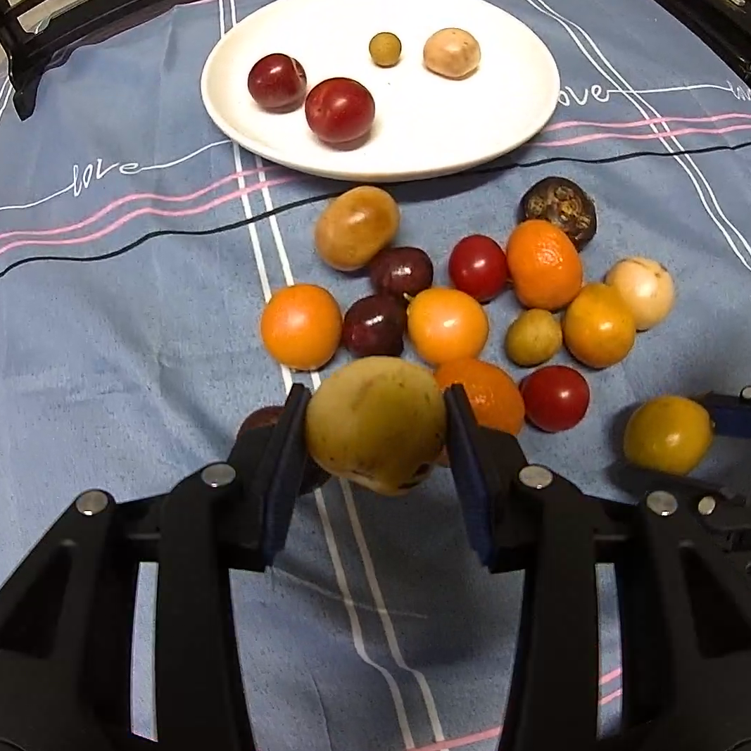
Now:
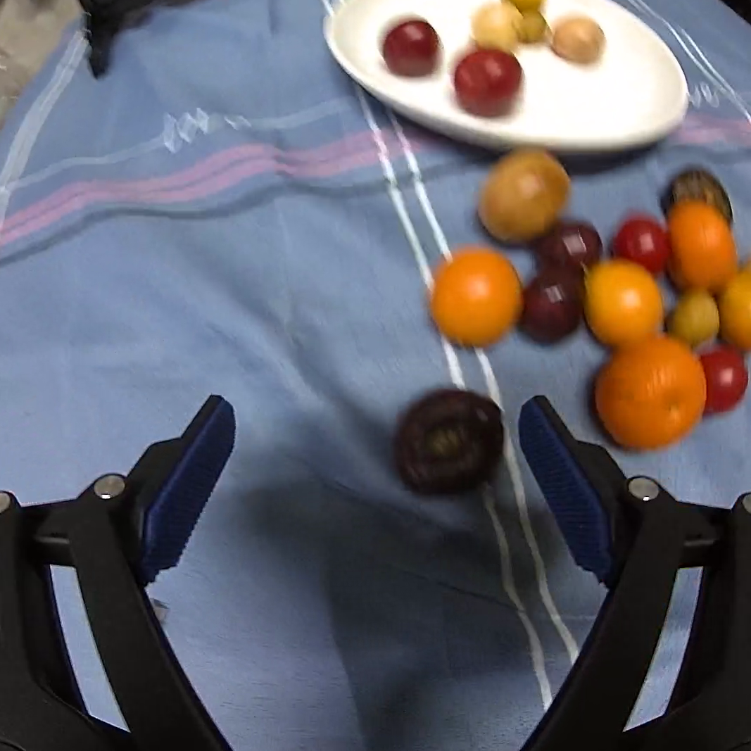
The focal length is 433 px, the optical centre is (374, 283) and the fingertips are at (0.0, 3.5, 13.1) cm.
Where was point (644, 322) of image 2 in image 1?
[463, 344]
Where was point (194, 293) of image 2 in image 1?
[89, 327]
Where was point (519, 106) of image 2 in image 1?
[372, 133]
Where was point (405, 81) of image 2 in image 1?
[270, 118]
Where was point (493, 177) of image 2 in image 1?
[325, 212]
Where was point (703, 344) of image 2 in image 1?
[549, 359]
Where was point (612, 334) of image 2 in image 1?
[433, 356]
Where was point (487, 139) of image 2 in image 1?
[331, 172]
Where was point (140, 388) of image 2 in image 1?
[53, 410]
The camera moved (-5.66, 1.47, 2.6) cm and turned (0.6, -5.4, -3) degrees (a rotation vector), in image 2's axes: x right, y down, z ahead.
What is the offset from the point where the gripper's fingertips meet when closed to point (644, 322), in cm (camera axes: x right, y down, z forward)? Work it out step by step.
In image 1: (463, 344)
Lens distortion: too large to triangulate
Depth ≈ 15.2 cm
Right of the camera ≈ 11.0 cm
Down from the camera ≈ 1.6 cm
Offset = (right, down, depth) - fingertips = (11.0, 1.6, 15.2) - (0.0, 3.5, 13.1) = (11.0, -1.9, 2.1) cm
Between the fingers? no
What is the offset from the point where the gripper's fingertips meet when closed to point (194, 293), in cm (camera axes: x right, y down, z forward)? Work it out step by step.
In image 1: (89, 327)
Lens distortion: too large to triangulate
Depth ≈ 19.5 cm
Right of the camera ≈ -8.6 cm
Down from the camera ≈ 0.5 cm
Offset = (right, down, depth) - fingertips = (-8.6, 0.5, 19.5) - (0.0, 3.5, 13.1) = (-8.6, -3.0, 6.4) cm
Between the fingers? no
